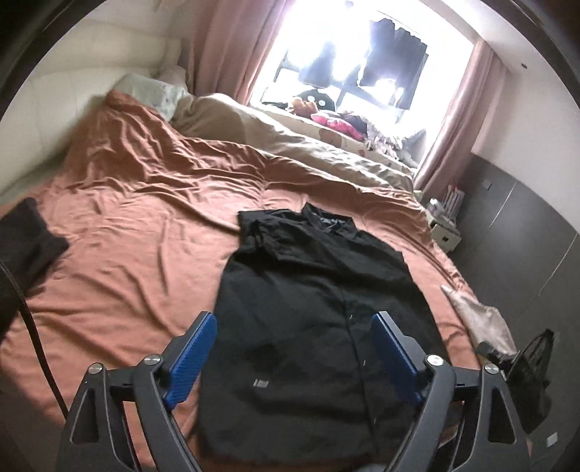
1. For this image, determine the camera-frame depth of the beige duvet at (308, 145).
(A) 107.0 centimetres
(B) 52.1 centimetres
(A)
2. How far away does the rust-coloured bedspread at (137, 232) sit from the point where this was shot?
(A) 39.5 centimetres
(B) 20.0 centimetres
(A)
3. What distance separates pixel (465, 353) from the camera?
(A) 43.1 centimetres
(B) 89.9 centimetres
(A)
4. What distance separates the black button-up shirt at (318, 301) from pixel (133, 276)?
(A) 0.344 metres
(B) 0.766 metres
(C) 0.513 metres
(A)
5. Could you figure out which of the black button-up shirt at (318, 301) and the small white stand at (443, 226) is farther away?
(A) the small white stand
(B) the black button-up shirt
(A)
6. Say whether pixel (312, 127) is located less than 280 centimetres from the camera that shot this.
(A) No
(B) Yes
(B)
